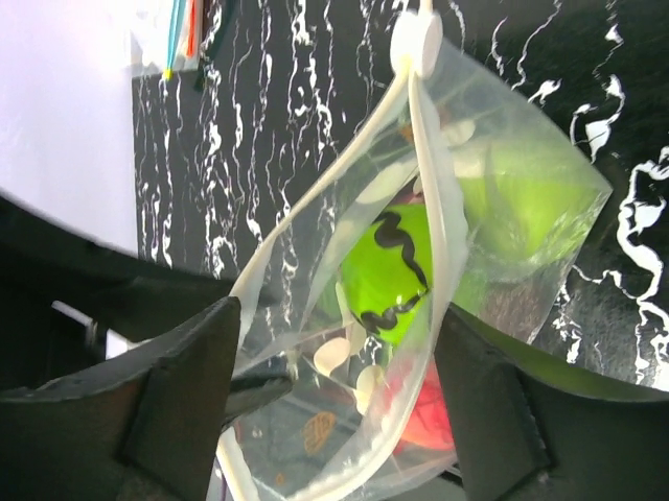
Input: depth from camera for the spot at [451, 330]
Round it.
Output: Roughly 0.12 metres.
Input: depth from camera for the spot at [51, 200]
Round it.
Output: Roughly 0.65 metres.
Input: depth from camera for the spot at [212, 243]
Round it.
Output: Roughly 0.57 metres.
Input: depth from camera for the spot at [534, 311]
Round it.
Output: Roughly 0.30 metres.
